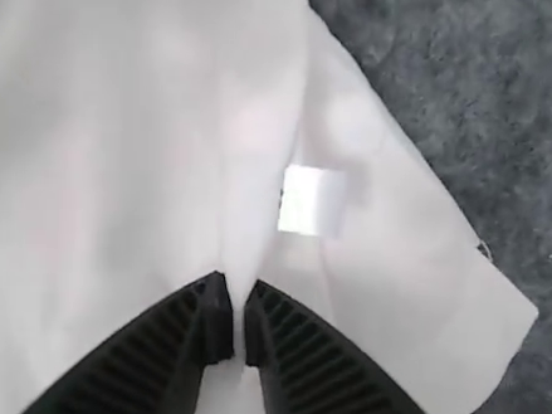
Answer this for the image: the white shirt located at (x=84, y=141) closer to the camera than the spot at pixel (x=445, y=77)?
Yes
Let me check the distance from the white shirt located at (x=84, y=141) to the small white label located at (x=311, y=200). [meters]
0.057 m
is the camera less than 0.07 m away from the spot at pixel (x=166, y=214)
No
Where along the depth axis is the small white label located at (x=311, y=200), counting from the camera? [meters]
0.142 m
